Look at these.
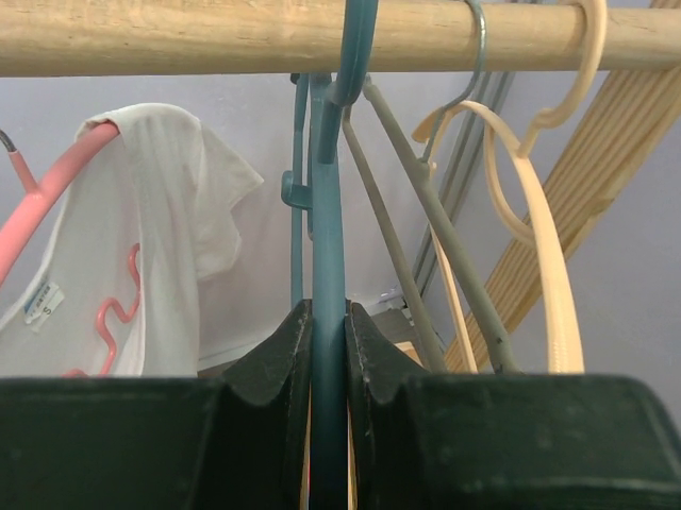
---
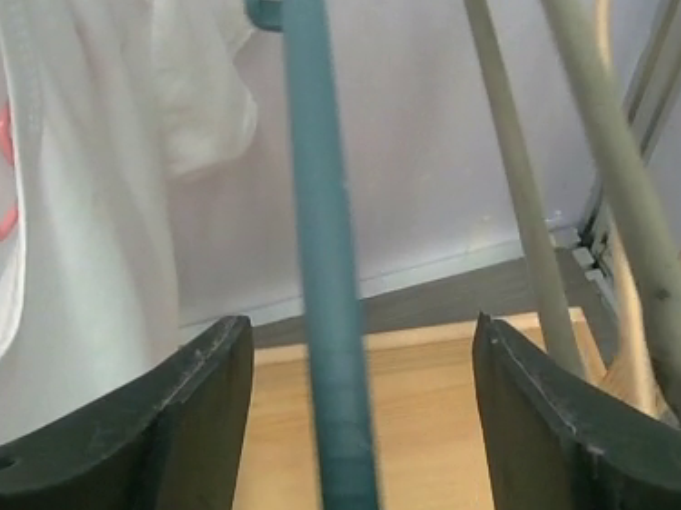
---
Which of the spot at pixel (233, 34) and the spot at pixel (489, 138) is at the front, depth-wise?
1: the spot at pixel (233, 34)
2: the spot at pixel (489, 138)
1: the spot at pixel (233, 34)

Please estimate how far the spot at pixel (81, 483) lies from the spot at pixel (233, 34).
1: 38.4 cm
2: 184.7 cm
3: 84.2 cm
1: 38.4 cm

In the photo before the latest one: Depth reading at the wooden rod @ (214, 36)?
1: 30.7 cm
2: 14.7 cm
2: 14.7 cm

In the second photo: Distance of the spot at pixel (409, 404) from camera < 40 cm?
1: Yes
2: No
2: No

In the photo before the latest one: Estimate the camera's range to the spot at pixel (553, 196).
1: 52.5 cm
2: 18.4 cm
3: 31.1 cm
3: 31.1 cm

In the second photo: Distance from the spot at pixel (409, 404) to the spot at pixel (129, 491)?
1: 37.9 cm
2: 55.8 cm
2: 55.8 cm

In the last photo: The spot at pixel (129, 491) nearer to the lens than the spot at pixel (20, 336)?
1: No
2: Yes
2: Yes

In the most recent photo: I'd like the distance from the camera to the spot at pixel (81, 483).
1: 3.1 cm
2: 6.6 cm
2: 6.6 cm

